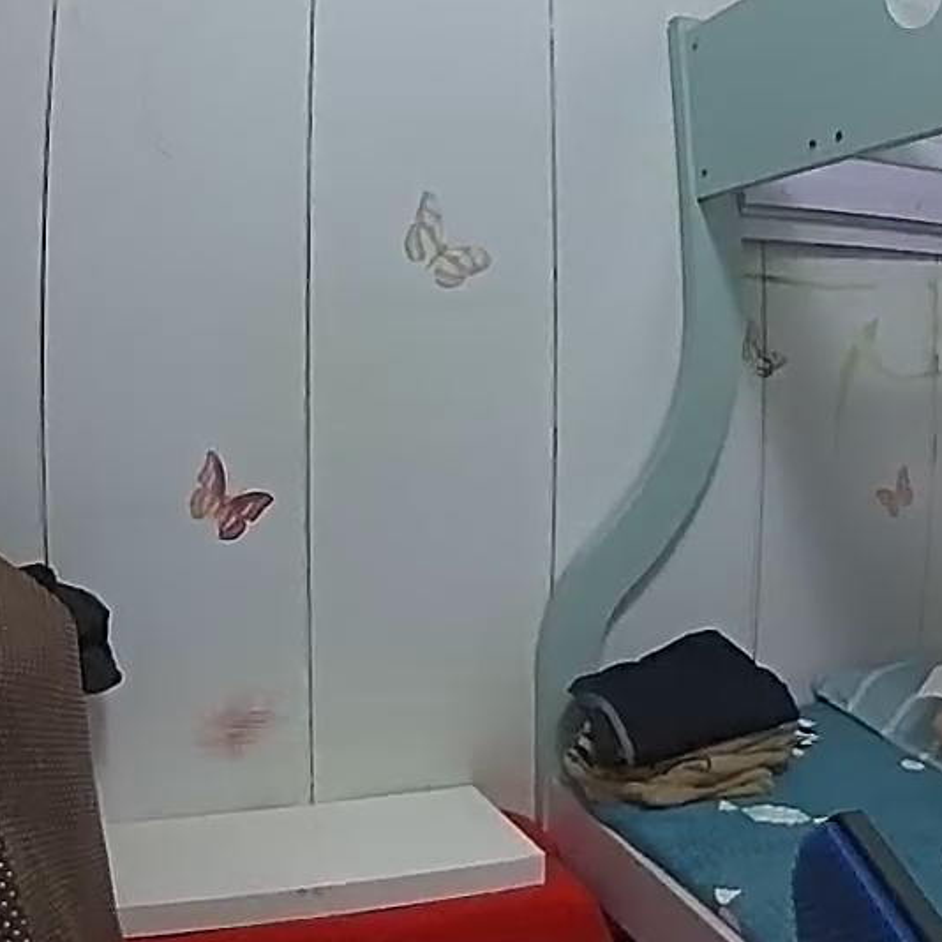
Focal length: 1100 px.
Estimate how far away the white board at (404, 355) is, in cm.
179.1
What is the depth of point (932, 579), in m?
1.99
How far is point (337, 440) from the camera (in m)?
1.69
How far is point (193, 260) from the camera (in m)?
1.60
